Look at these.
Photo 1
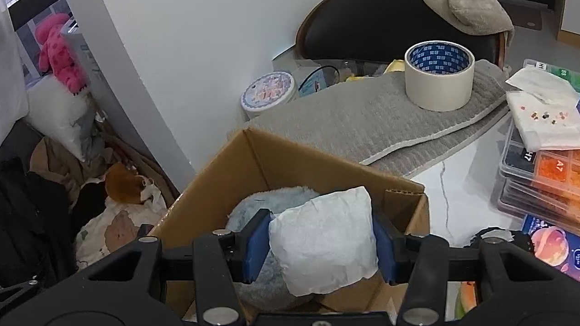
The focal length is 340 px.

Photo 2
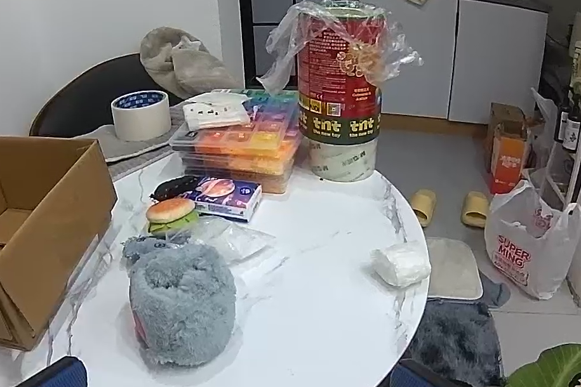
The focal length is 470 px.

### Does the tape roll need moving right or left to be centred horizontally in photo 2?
right

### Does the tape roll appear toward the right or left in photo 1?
right

